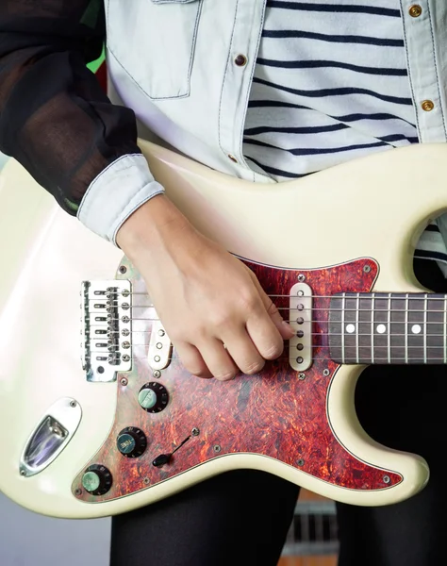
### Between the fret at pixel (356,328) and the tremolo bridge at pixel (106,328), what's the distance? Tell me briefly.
Best guess: 20.7cm.

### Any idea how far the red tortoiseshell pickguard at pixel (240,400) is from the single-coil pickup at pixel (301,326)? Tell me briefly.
Around 7.6cm.

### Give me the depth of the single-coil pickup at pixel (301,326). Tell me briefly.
Maybe 83.6cm.

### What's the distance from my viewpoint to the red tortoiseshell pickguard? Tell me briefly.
85.0cm.

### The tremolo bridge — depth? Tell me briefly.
About 88.2cm.

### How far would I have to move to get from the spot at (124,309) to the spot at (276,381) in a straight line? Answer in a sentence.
The distance is about 13.8cm.

